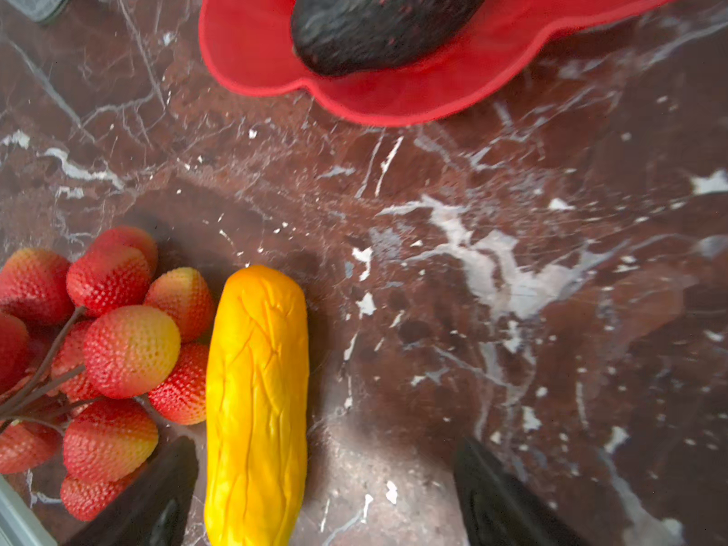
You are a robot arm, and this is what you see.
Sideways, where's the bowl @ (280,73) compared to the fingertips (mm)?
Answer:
I'd say 20 mm left.
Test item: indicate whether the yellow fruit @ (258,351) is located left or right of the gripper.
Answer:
left
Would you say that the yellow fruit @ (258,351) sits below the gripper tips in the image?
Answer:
No.
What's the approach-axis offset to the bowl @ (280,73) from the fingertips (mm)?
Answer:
Around 135 mm to go.
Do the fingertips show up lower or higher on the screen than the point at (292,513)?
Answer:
The fingertips are higher in the photo.
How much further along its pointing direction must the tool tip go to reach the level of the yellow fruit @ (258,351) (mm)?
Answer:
44 mm more.
